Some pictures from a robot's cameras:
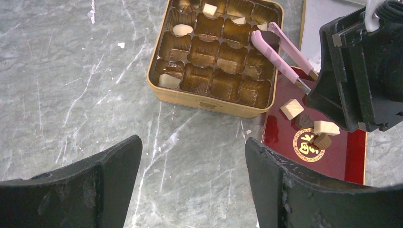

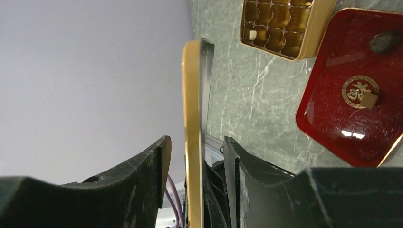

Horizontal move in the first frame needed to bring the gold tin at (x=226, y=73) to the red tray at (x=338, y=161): right.
